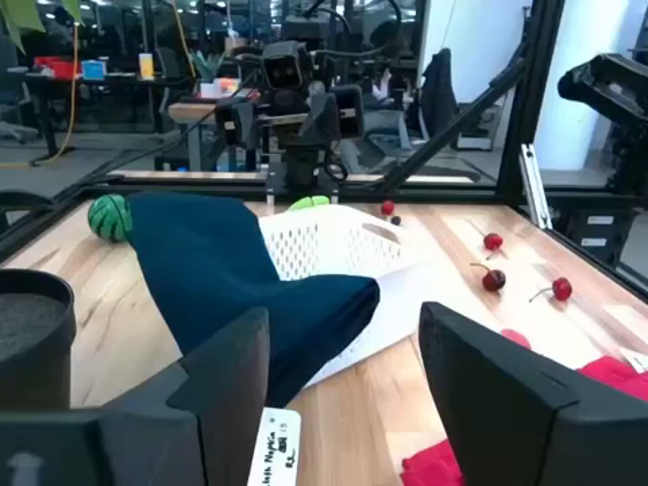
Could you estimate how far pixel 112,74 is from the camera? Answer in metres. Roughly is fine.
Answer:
4.00 m.
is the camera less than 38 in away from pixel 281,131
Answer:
Yes.
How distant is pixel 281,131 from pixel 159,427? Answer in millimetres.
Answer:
560 mm.
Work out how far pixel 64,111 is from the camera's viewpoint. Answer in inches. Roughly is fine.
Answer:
175 in.
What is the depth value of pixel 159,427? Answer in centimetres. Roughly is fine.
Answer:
5 cm.
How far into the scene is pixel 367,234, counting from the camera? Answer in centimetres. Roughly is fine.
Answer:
47 cm.
